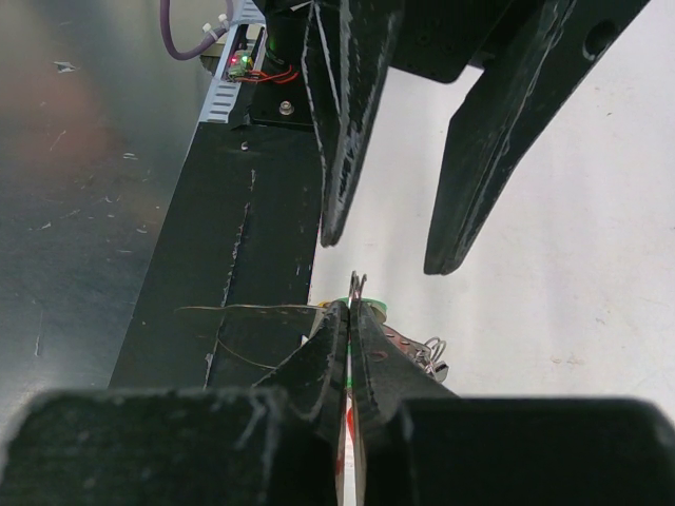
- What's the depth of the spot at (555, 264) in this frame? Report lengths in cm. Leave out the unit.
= 36.6
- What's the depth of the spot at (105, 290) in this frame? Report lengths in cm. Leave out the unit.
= 35.2
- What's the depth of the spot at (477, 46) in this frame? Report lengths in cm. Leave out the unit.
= 15.7
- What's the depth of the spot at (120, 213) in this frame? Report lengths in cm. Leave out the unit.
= 38.4
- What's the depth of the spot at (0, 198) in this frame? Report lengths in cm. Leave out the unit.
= 39.0
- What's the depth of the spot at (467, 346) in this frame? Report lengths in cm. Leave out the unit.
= 33.3
